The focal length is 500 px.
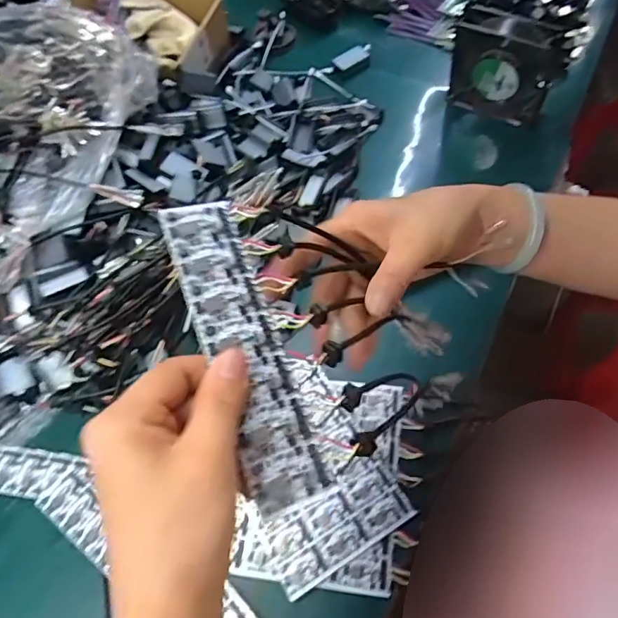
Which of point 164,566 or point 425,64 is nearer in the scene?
point 164,566

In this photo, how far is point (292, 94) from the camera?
686mm

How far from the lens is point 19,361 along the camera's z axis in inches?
20.20

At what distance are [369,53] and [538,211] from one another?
0.46 meters

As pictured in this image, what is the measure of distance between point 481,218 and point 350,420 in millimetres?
225

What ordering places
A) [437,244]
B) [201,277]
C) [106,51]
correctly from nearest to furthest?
1. [201,277]
2. [437,244]
3. [106,51]

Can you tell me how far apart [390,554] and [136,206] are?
1.426 feet

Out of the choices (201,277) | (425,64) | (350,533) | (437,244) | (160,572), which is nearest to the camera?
(160,572)

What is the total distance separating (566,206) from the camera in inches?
14.99

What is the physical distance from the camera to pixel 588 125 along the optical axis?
980 mm

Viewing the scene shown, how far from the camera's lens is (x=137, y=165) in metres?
0.60

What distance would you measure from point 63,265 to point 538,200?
0.47 meters

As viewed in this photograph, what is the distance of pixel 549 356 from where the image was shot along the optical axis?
0.81 metres

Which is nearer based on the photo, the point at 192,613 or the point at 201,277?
the point at 192,613

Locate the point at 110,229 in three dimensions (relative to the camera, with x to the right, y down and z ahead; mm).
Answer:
(-220, -89, 566)

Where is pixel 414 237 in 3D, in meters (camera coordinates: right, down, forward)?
(0.068, -0.046, 0.316)

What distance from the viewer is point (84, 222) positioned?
21.62 inches

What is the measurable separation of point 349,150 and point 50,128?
343mm

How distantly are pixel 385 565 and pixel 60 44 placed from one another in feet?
2.00

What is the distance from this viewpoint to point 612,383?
80.0 cm

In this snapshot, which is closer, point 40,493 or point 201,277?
point 201,277

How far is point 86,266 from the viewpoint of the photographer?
54.3 cm

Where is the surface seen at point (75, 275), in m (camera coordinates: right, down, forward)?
(-0.246, -0.036, 0.540)
